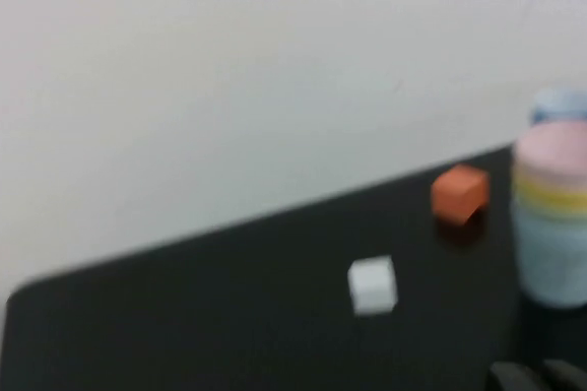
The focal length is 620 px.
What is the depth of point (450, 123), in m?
0.705
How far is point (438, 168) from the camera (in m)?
0.720
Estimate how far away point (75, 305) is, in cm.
59.9
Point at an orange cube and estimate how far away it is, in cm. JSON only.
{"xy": [460, 192], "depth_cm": 60.5}
